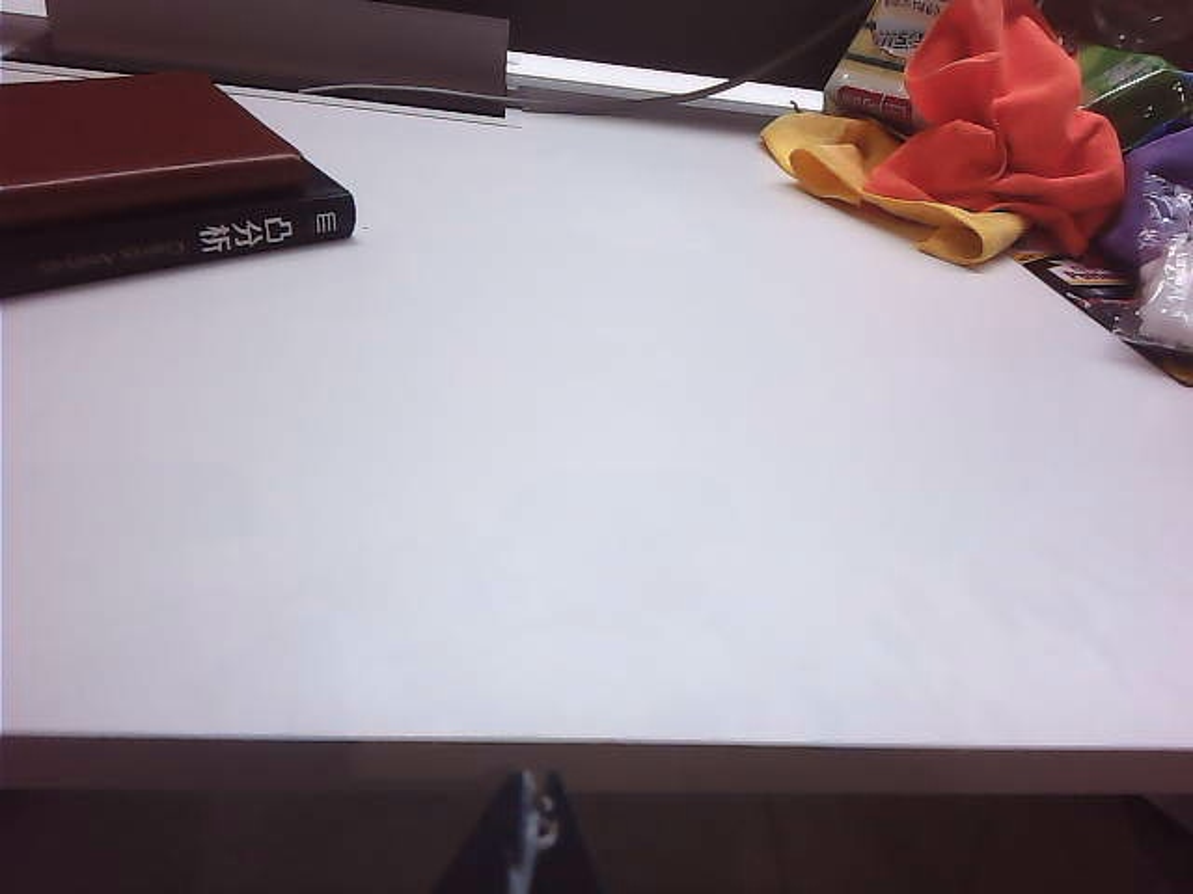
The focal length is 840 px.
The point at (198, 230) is 17 mm above the work surface.
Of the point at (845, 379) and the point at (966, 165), the point at (966, 165) is higher.
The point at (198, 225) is 19 mm above the work surface.
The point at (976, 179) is 35 mm above the work surface.
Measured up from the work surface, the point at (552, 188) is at 0 mm.
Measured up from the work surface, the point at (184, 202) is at 28 mm.
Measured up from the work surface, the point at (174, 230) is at 19 mm.
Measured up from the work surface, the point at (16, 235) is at 26 mm.
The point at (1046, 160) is 56 mm above the work surface.
